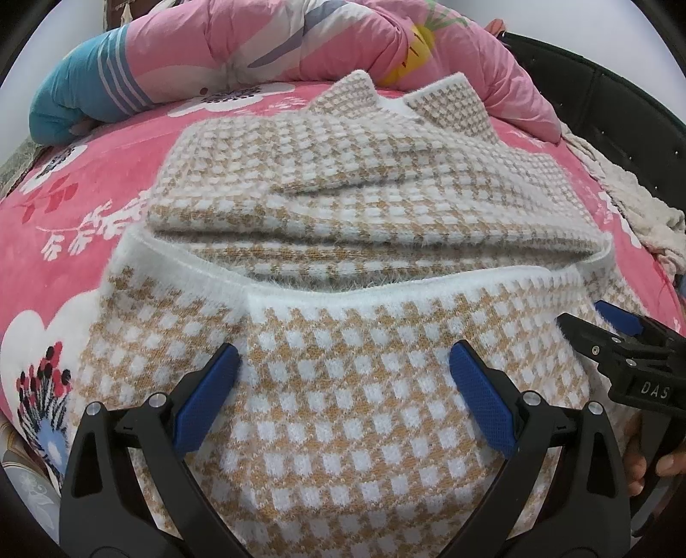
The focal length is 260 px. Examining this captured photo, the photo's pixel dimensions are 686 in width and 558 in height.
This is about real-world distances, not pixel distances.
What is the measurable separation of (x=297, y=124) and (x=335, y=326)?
0.151 m

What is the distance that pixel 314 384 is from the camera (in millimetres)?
93

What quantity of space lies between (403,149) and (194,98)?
527mm

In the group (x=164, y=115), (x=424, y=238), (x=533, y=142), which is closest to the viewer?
(x=424, y=238)

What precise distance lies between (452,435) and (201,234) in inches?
5.86

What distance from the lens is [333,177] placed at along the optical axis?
14.9cm

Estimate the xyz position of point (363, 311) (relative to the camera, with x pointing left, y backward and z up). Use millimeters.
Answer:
(-8, -109, -16)

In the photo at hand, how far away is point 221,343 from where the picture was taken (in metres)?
0.100

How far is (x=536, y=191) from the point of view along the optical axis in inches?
7.71

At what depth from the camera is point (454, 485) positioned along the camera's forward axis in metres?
0.070

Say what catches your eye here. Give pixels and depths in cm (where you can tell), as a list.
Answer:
- sweater [343,407]: 8.9 cm
- thick white ribbed hem [386,295]: 11.5 cm
- puffy pink quilt [257,38]
- teal cushion [64,107]

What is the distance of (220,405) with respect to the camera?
8.2cm

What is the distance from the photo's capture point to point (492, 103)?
48.6 cm

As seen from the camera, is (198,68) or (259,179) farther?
(198,68)

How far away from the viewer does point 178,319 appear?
0.099m

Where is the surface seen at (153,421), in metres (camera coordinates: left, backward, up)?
(0.055, -0.052, -0.043)

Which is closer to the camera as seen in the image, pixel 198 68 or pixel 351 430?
pixel 351 430

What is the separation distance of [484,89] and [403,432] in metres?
0.718
